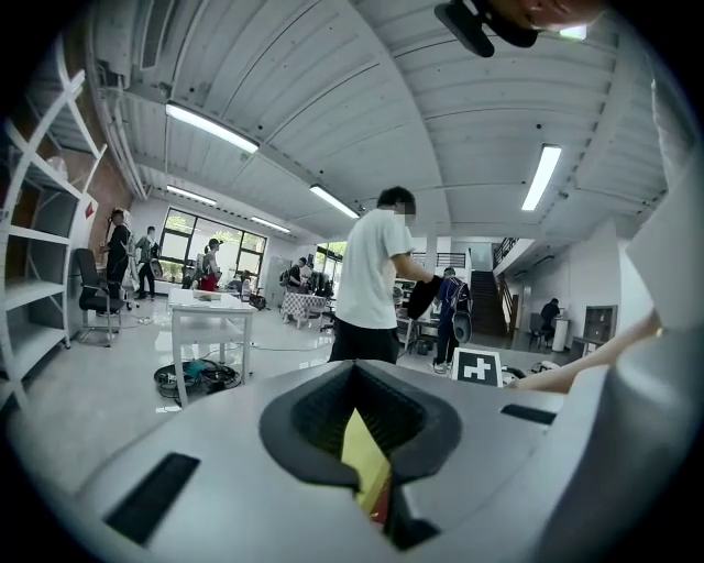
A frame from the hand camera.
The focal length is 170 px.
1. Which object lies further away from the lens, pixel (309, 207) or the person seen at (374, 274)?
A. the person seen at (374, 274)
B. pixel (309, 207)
B
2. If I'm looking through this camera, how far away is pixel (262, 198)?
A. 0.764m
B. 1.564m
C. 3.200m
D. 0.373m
C
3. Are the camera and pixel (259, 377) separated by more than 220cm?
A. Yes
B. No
B
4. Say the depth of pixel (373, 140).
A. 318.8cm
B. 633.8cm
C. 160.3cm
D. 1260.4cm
C
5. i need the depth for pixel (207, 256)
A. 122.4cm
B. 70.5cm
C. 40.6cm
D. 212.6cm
D
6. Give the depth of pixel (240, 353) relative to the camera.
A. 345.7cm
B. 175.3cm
B
